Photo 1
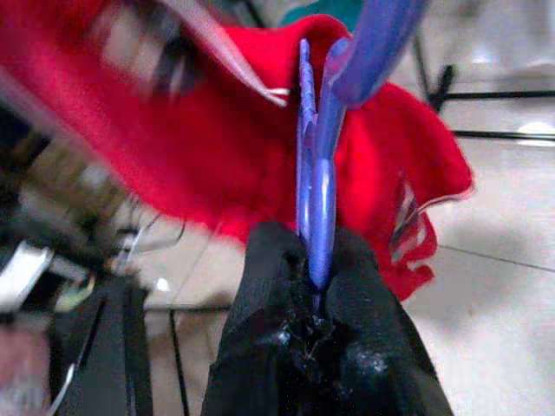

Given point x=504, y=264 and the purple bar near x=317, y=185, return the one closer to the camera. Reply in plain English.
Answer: Of point x=504, y=264 and the purple bar near x=317, y=185, the lower depth value goes to the purple bar near x=317, y=185.
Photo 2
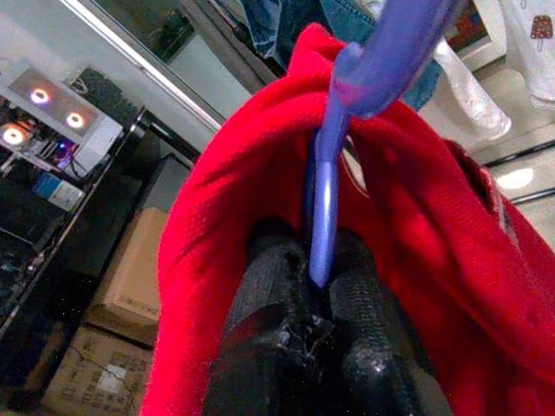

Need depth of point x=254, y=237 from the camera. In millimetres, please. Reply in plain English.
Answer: Point x=254, y=237 has a depth from the camera of 90mm.
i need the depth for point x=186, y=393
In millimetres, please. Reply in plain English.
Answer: In camera coordinates, point x=186, y=393 has a depth of 81mm.
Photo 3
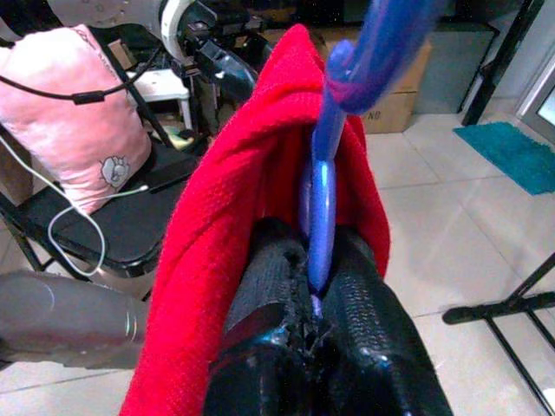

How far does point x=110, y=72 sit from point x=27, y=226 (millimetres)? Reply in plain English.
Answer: From point x=27, y=226 to point x=110, y=72 it is 362mm.
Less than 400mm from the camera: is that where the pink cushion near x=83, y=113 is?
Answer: nope
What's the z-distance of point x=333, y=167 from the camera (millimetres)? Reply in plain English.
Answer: The range from the camera to point x=333, y=167 is 75mm.
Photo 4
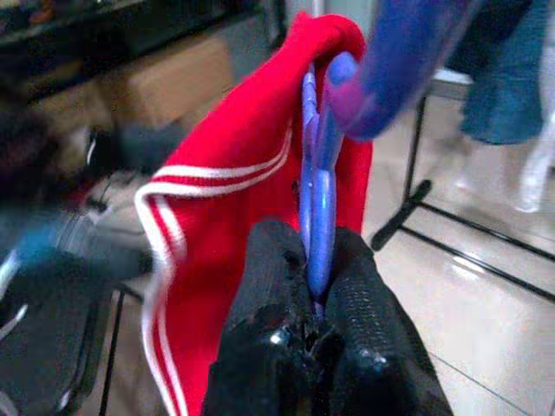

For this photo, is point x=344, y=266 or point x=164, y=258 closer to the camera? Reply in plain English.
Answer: Between point x=344, y=266 and point x=164, y=258, the one more in the foreground is point x=344, y=266.
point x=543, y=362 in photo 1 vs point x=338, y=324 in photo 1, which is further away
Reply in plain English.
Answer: Of point x=543, y=362 in photo 1 and point x=338, y=324 in photo 1, the one farther from the camera is point x=543, y=362 in photo 1.
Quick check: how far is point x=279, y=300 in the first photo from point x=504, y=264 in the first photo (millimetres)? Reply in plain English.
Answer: From point x=279, y=300 in the first photo to point x=504, y=264 in the first photo it is 806mm.
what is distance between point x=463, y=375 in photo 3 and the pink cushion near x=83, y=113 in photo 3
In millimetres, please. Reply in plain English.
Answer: distance from point x=463, y=375 in photo 3 to the pink cushion near x=83, y=113 in photo 3 is roughly 1077mm
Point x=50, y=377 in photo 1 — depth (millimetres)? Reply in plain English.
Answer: The estimated depth of point x=50, y=377 in photo 1 from the camera is 626mm.
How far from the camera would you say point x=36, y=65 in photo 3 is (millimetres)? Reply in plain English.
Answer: Measured from the camera, point x=36, y=65 in photo 3 is 616mm away.
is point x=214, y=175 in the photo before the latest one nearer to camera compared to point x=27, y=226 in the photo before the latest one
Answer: yep
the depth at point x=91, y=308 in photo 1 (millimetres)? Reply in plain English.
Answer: Point x=91, y=308 in photo 1 is at a depth of 725mm.
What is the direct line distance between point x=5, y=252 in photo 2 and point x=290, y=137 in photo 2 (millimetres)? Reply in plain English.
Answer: Going straight from point x=5, y=252 in photo 2 to point x=290, y=137 in photo 2 covers 1270mm.
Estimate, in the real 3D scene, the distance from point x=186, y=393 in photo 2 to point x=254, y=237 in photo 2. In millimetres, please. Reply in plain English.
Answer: A string stretched from point x=186, y=393 in photo 2 to point x=254, y=237 in photo 2 would measure 40mm.
